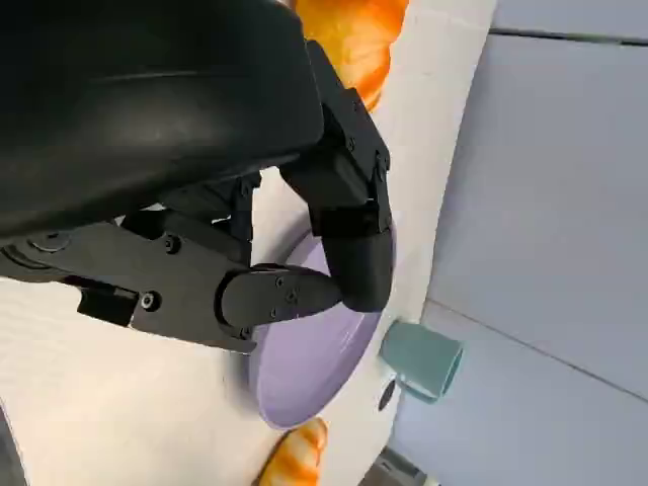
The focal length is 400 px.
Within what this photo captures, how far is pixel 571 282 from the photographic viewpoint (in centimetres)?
51.4

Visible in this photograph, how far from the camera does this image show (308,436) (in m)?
0.38

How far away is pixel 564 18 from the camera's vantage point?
446 millimetres

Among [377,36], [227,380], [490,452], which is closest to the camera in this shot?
[377,36]

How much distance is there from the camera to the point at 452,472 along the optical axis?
2.375 ft

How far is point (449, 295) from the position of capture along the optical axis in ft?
2.08

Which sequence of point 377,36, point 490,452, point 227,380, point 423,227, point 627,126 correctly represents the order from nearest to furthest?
1. point 377,36
2. point 227,380
3. point 627,126
4. point 423,227
5. point 490,452

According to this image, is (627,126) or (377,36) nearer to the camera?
(377,36)

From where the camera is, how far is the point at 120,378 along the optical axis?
194 mm

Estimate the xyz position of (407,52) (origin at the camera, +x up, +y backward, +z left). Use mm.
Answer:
(164, -336, -66)

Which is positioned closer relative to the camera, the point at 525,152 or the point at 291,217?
the point at 291,217

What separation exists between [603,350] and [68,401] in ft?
1.91

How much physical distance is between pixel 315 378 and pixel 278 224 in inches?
7.40

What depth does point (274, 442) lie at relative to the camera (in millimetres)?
370

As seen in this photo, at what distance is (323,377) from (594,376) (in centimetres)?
38.5

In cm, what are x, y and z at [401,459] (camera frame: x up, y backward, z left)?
(-82.1, -150.9, -27.4)

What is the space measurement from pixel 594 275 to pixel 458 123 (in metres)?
0.26

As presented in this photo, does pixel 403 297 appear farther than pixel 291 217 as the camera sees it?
Yes

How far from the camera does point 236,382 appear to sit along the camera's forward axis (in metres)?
0.28

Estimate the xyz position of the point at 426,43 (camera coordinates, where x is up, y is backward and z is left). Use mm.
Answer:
(185, -363, -89)

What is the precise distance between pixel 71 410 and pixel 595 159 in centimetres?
54.1

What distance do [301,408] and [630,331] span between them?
0.42 m

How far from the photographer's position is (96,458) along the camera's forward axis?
0.645 ft
